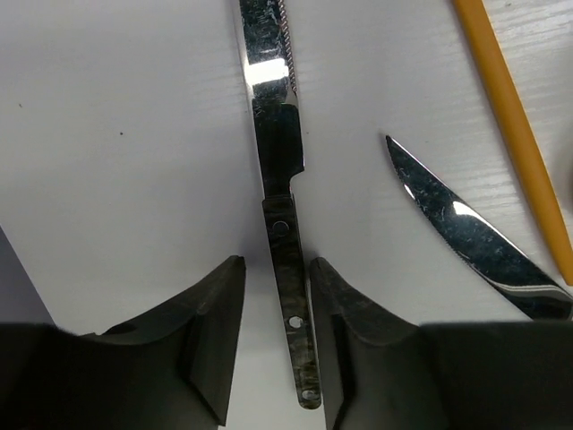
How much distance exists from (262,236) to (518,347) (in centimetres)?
11.9

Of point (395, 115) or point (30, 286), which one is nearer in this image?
point (395, 115)

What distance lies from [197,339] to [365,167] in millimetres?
86

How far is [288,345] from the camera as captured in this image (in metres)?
0.164

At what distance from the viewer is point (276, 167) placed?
130mm

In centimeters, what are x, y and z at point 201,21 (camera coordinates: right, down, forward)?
(-2.9, -6.5, 11.4)

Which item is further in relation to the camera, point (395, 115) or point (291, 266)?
point (291, 266)

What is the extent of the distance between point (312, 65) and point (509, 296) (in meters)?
0.120

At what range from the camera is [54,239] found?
0.159 meters

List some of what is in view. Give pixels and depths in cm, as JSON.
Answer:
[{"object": "orange-handled knife", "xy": [515, 125], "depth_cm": 11.4}, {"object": "silver serrated knife", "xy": [285, 242], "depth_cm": 14.1}]

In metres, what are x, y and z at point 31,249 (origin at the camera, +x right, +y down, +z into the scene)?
(-0.121, 0.014, 0.163)

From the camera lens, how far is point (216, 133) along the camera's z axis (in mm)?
130

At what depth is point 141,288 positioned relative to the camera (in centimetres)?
16.6

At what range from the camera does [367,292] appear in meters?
0.153

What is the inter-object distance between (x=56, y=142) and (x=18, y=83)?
0.077ft

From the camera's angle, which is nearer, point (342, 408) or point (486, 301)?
point (342, 408)

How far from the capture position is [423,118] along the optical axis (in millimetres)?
119

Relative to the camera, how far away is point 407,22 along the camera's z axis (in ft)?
0.354
